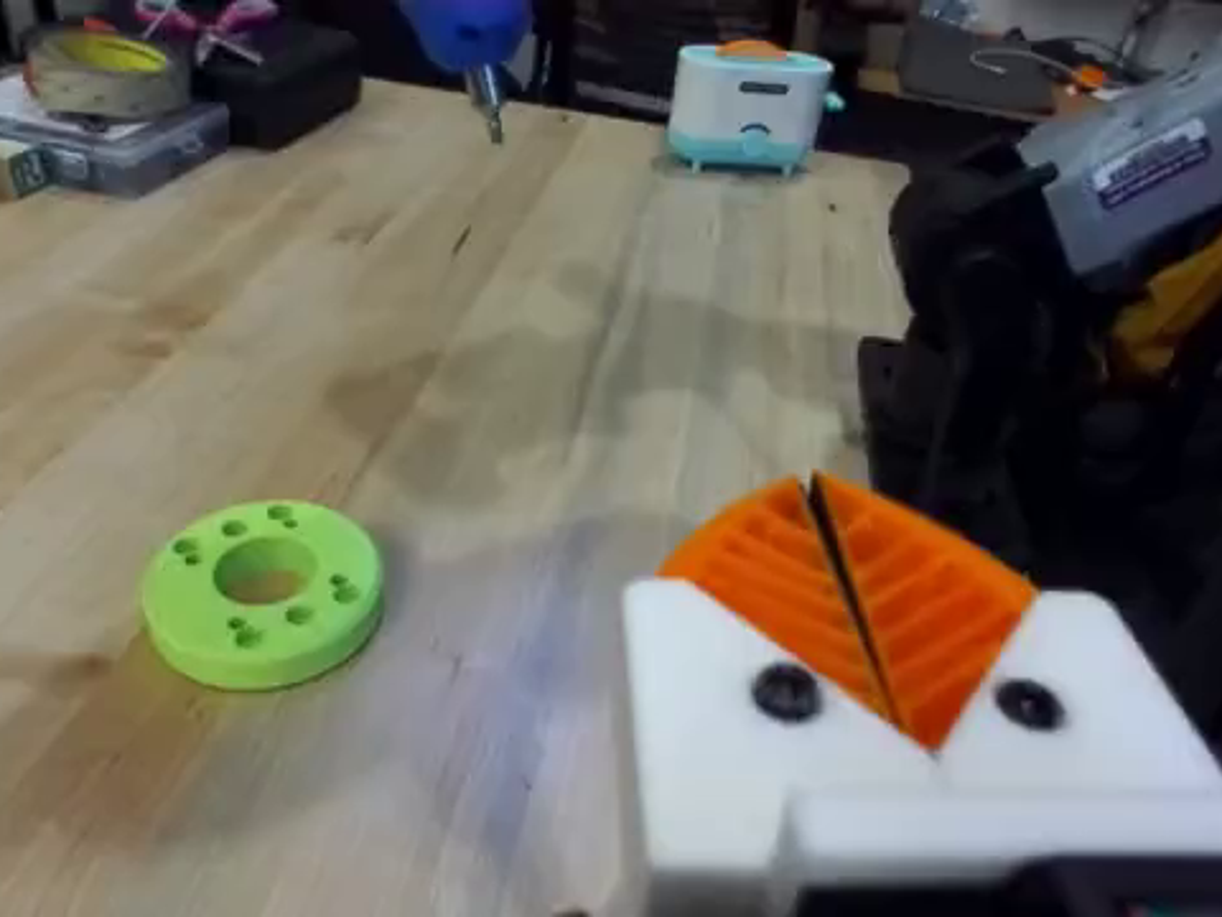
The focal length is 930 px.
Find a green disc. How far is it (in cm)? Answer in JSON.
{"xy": [263, 584], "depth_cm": 37.3}
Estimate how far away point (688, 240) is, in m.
0.701
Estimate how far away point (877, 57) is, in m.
1.672
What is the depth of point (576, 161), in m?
0.812
